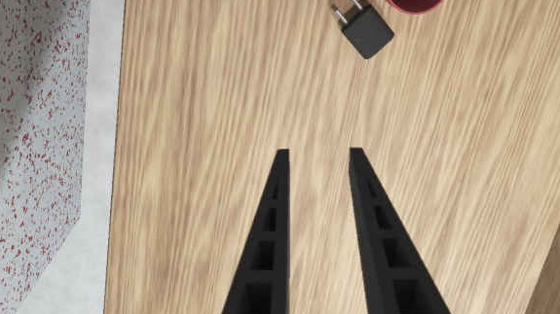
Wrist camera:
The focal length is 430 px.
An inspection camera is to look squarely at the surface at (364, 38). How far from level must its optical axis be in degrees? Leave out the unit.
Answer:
88
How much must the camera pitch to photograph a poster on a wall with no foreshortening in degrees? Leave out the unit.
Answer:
67
